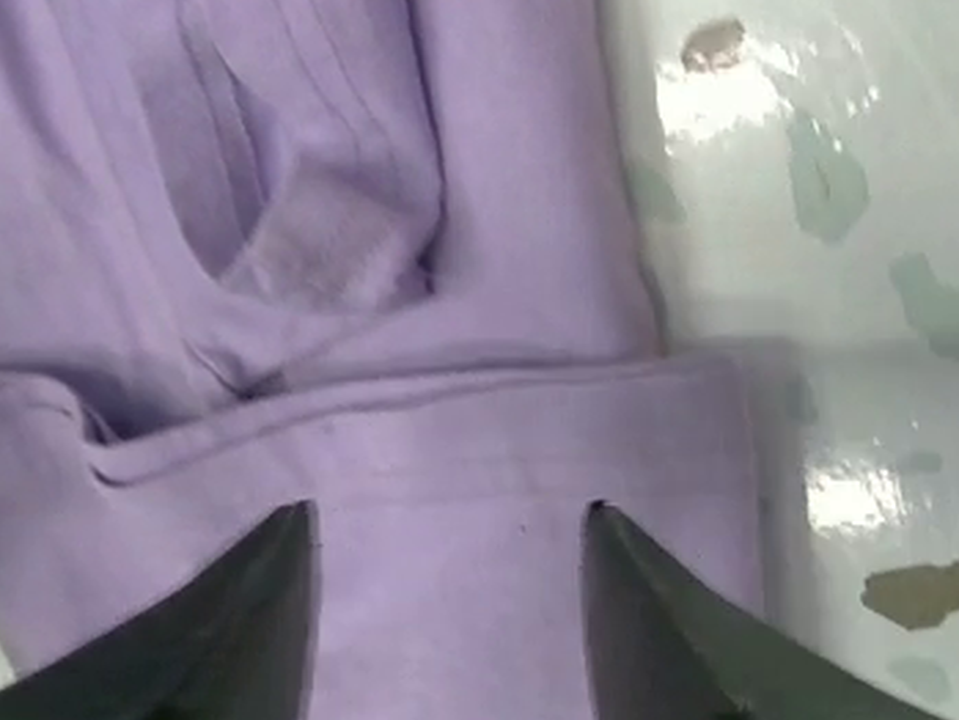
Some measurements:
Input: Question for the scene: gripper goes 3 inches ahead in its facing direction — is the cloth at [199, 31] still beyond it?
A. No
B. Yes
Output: B.
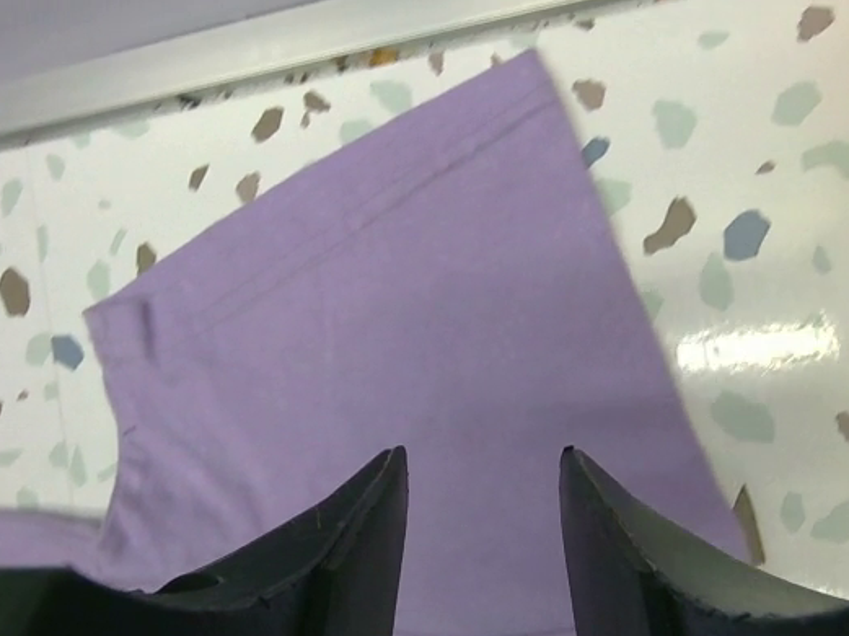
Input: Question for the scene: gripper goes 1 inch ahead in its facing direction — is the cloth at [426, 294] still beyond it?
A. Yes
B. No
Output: A.
